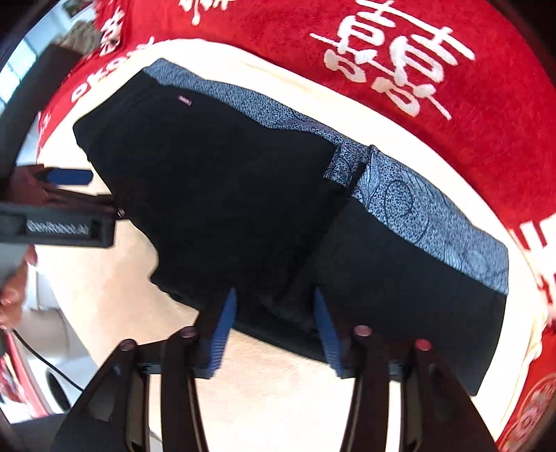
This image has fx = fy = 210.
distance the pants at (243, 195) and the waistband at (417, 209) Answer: The distance is about 150 millimeters.
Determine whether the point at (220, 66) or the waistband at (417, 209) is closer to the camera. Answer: The waistband at (417, 209).
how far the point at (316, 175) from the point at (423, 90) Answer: approx 168 millimeters
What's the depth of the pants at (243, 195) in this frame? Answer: The camera is 172 millimeters from the pants at (243, 195).
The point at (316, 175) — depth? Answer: Looks like 174 millimeters.
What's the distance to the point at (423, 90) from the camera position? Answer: Around 147 millimeters.
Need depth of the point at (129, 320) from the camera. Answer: I'd say 164 millimeters.
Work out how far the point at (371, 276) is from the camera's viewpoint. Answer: The depth is 144 millimeters.
